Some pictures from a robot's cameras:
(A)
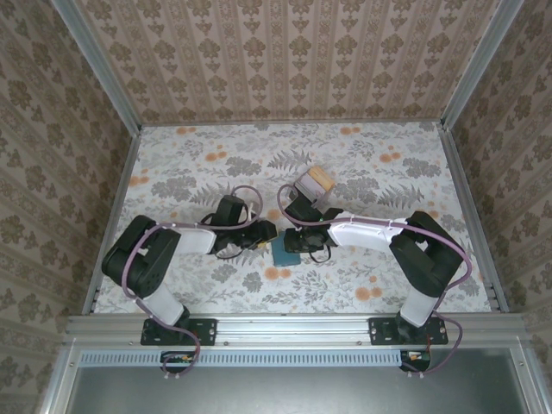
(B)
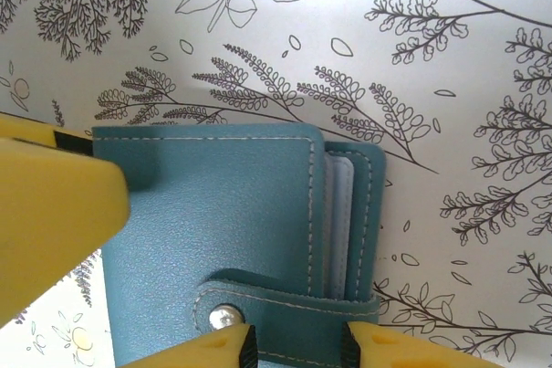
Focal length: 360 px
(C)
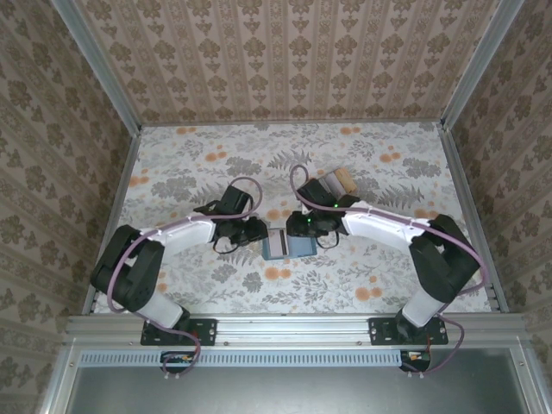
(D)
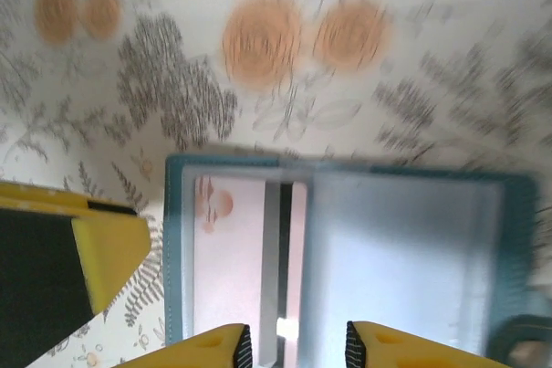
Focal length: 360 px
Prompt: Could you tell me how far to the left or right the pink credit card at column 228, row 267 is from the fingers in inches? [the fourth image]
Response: Left by 1.2 in

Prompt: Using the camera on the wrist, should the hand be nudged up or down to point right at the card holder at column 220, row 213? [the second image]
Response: Up

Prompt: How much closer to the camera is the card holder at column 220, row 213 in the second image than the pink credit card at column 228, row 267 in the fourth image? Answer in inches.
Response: 2.8 in

